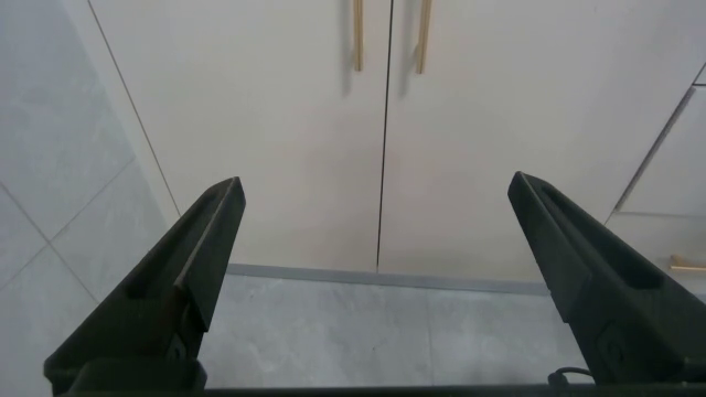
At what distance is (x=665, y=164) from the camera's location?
55.5 cm

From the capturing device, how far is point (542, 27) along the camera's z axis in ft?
1.444

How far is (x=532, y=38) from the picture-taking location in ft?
1.476

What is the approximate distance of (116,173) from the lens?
58.0cm

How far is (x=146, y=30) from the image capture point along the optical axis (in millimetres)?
483

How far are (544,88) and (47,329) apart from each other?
764 millimetres

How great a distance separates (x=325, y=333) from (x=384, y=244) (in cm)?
24.7

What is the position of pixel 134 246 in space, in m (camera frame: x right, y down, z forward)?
(-0.390, 0.073, 0.633)

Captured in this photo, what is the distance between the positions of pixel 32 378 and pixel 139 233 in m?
0.259

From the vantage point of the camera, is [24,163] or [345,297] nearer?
[24,163]

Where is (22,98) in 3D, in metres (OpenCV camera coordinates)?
(-0.405, -0.133, 0.428)

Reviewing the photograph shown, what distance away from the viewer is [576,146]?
543mm

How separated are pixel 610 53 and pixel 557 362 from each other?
594 mm

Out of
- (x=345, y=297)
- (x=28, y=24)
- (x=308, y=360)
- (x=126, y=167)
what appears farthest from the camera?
(x=345, y=297)

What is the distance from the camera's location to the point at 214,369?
2.367ft

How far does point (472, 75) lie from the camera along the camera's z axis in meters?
0.486

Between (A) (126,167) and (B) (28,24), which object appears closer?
(B) (28,24)
